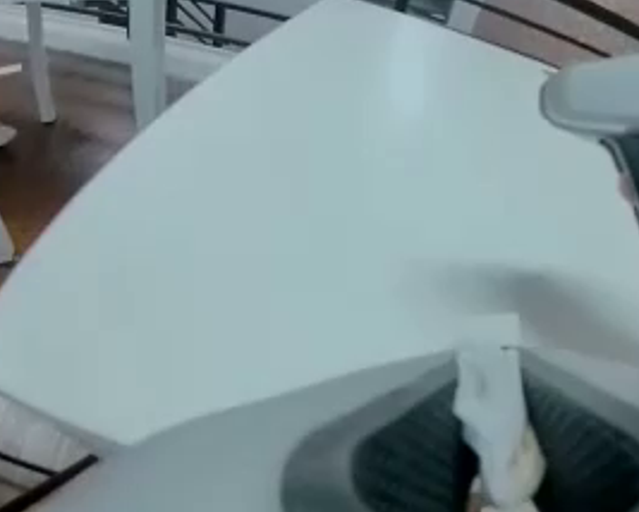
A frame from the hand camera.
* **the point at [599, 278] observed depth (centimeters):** 20.3
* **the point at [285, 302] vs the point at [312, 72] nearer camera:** point at [285, 302]
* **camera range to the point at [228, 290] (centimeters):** 18.6
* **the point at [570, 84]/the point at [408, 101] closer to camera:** point at [570, 84]
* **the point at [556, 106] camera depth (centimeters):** 11.4
